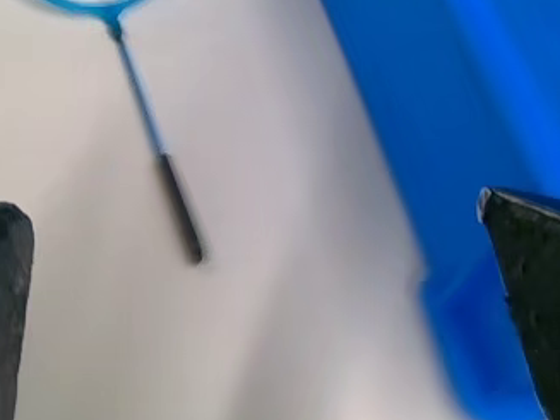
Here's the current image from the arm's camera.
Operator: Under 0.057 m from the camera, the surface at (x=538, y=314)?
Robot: No
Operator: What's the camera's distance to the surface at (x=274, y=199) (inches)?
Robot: 8.8 in
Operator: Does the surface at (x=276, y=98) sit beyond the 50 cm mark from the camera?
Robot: No
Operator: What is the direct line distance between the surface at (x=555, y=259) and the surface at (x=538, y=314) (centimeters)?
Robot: 0.9 cm
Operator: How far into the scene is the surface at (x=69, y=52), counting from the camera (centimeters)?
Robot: 24.6 cm
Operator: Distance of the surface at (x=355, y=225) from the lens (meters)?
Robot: 0.222 m
